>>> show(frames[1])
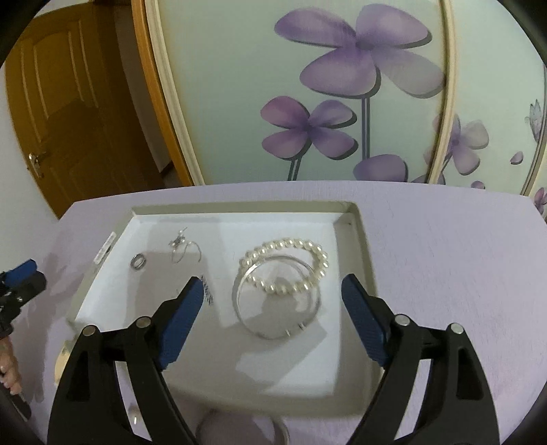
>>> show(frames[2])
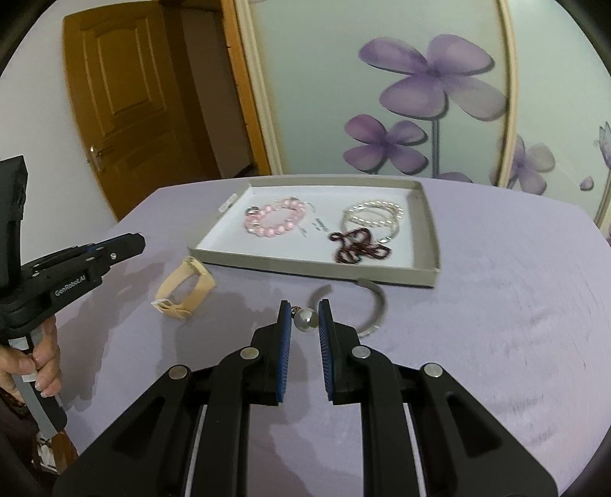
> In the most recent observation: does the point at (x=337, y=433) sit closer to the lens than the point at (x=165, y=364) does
yep
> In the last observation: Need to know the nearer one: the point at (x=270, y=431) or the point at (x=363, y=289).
point at (x=270, y=431)
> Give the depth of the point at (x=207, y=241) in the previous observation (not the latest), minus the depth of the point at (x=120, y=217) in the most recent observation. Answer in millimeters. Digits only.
-841
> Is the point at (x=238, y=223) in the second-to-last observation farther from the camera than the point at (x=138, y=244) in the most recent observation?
yep
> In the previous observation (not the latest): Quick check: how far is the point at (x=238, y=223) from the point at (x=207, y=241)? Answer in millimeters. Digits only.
41
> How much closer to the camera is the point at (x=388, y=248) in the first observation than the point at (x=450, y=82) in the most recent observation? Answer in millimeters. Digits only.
266
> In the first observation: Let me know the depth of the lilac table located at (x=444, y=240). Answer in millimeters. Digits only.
180
